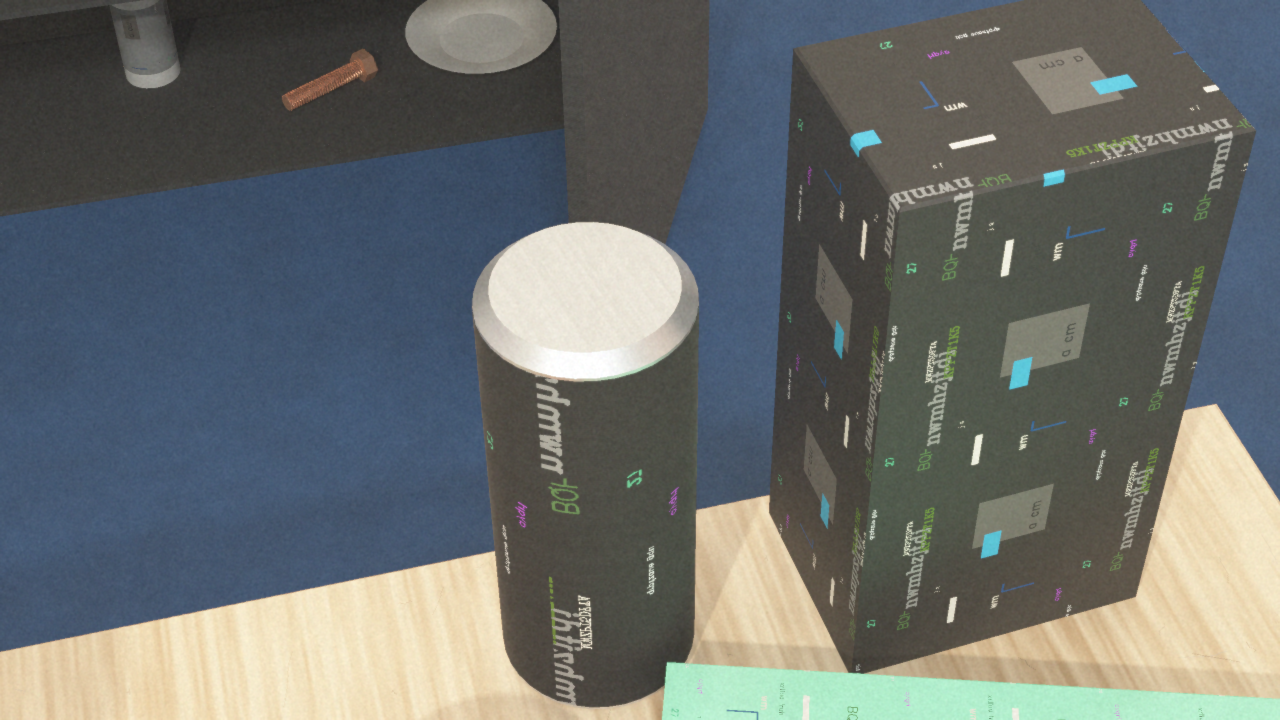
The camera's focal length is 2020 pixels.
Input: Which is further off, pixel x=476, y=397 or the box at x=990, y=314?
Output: pixel x=476, y=397
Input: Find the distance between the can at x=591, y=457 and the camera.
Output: 47.1 centimeters
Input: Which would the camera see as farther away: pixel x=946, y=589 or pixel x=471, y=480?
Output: pixel x=471, y=480
